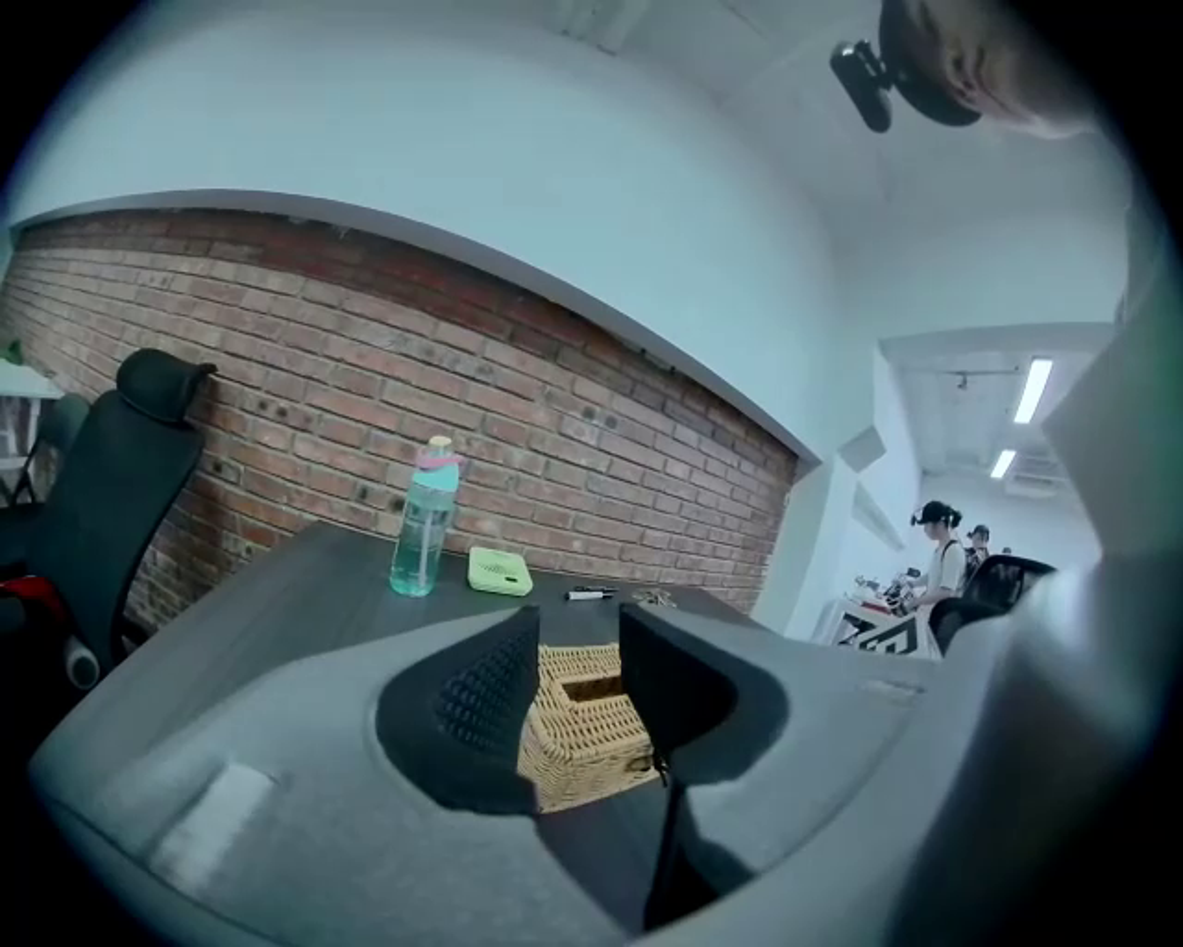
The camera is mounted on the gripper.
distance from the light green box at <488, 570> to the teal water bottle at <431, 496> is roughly 22.2 centimeters
